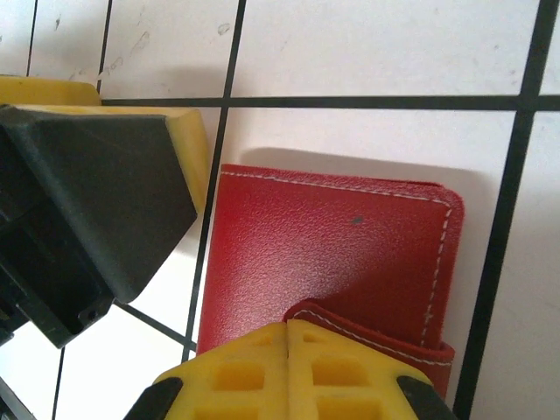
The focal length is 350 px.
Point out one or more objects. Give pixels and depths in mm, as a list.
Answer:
- card holder (332, 254): 97 mm

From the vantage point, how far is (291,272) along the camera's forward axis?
105 mm

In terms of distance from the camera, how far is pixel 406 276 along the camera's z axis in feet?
0.283

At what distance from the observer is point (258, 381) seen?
0.234ft

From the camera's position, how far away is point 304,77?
11.8cm

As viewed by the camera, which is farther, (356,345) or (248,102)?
(248,102)

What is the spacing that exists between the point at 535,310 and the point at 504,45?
65mm

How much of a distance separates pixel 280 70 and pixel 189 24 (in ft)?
0.194

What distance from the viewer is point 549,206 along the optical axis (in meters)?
0.080

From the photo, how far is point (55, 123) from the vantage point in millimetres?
76

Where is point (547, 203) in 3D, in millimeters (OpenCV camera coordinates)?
(63, -2, 80)

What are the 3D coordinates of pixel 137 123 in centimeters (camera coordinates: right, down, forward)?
(-3.8, -2.4, 9.2)

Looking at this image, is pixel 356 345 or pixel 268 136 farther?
pixel 268 136

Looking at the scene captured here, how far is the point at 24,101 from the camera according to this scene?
16.4 centimetres

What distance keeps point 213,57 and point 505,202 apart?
0.392ft

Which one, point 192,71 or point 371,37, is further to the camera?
point 192,71

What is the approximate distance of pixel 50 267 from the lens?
9.2cm

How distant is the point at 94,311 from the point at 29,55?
0.237 meters
